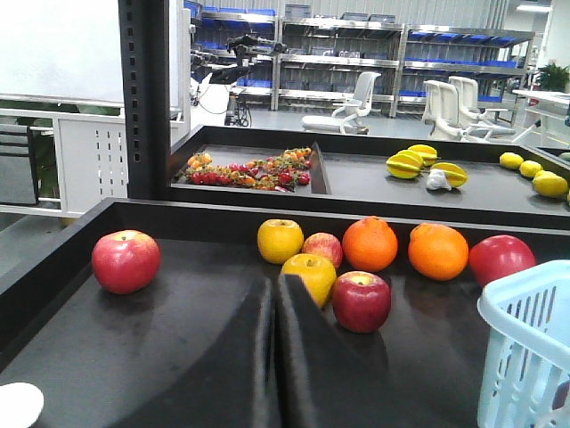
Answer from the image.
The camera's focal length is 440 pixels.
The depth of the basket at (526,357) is 15.1 in.
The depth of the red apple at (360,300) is 22.5 in.
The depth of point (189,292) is 26.3 in.
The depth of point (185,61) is 56.5 in.
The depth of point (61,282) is 25.4 in.
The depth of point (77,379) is 19.0 in.
